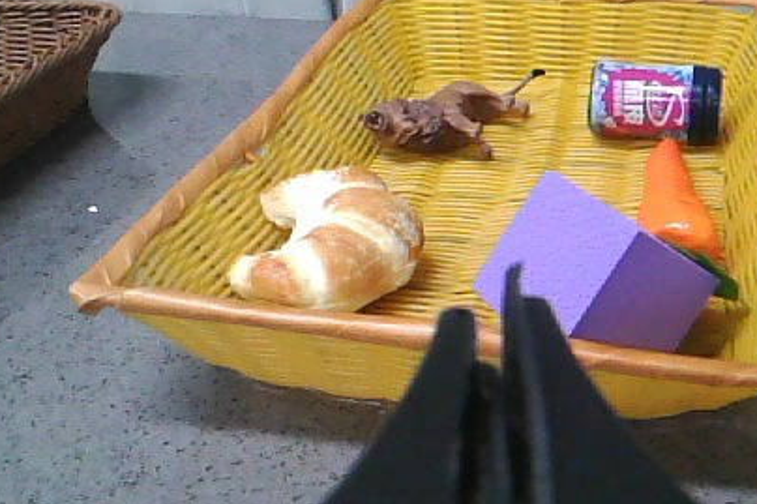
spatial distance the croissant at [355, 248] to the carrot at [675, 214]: 0.150m.
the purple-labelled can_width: 0.043m.
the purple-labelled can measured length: 0.078m.
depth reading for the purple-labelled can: 0.555m.
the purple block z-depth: 0.342m.
